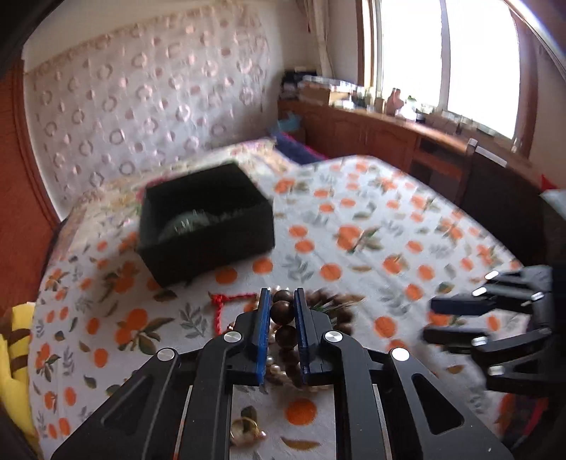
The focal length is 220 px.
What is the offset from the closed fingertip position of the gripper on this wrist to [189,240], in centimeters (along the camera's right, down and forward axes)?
(-7.8, -3.5, 4.0)

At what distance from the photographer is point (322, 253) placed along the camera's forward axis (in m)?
0.223

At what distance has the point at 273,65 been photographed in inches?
64.81

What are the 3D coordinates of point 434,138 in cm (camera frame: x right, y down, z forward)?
(84.0, -56.6, 89.0)

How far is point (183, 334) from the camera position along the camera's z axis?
0.513 ft

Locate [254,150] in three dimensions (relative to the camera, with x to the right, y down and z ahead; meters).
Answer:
(-0.169, -0.550, 1.243)

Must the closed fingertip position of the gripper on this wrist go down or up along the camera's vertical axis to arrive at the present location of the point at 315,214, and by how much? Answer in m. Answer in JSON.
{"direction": "up", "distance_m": 0.068}

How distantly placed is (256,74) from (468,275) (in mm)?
2228

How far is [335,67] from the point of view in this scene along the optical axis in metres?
1.576

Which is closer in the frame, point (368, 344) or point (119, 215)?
point (368, 344)

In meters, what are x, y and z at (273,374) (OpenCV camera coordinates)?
(-0.006, 0.093, 0.131)

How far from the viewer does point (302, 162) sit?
3.590 ft

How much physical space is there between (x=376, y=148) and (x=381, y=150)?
0.132ft

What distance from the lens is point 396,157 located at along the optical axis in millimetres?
1175

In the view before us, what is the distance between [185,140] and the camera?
1716 millimetres

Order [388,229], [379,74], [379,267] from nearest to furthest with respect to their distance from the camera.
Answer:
[379,267] < [388,229] < [379,74]

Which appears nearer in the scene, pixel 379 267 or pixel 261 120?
pixel 379 267

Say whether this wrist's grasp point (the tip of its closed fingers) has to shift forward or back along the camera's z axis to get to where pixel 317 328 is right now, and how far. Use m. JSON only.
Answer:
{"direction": "back", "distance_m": 0.045}

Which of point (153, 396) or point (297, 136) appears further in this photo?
point (297, 136)

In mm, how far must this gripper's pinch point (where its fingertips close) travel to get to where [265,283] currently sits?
68

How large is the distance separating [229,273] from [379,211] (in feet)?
0.695

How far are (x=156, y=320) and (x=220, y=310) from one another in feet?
0.210

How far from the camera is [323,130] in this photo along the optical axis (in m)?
1.621

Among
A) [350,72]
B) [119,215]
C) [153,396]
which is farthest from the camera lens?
[350,72]

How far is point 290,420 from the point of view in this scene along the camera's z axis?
10.9cm

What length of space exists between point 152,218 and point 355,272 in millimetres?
232

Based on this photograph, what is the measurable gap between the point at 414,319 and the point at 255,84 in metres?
2.231
